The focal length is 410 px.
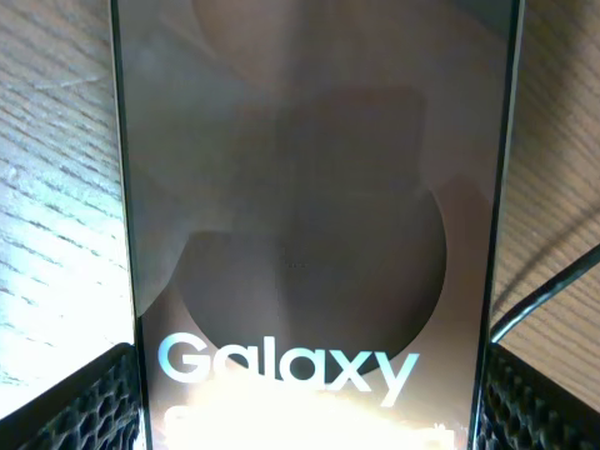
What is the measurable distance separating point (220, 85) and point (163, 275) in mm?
39

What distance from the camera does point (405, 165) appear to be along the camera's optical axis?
7.5cm

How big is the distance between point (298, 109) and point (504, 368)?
2.80 inches

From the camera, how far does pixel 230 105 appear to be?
2.90 inches

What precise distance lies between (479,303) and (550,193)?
7.5cm

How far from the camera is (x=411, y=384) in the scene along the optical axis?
8.7 cm

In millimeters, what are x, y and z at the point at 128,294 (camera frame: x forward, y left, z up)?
(119, 50, -20)

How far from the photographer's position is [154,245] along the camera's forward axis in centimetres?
8.2

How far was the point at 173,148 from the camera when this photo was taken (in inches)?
3.00

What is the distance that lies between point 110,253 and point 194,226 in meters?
0.047

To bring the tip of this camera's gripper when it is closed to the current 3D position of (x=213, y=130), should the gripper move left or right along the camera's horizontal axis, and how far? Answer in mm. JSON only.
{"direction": "left", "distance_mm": 18}

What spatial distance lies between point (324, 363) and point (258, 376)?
1.5 cm

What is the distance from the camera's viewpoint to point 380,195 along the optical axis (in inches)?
3.02

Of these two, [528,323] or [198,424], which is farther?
[528,323]

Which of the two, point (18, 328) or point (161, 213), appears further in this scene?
point (18, 328)

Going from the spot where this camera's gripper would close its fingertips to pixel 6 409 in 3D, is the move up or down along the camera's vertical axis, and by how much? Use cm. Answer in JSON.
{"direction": "down", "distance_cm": 2.3}

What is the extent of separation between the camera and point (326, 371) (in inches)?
3.38

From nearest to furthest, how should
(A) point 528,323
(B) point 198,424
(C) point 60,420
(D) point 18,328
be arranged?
1. (C) point 60,420
2. (B) point 198,424
3. (D) point 18,328
4. (A) point 528,323

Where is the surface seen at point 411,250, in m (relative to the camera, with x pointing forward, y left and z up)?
(0.079, -0.022, -0.005)

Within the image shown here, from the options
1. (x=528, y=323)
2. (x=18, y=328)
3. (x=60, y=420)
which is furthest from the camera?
(x=528, y=323)

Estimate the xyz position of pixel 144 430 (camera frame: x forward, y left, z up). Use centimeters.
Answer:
(9.5, 3.6, -4.8)

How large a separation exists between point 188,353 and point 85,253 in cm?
4.8

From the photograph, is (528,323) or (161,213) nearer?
(161,213)

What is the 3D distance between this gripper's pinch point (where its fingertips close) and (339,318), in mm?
20

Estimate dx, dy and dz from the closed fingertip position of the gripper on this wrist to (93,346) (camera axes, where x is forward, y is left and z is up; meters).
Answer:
(0.029, 0.064, -0.003)

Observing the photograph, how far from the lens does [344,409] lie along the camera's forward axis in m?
0.088

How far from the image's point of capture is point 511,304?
15.0 cm
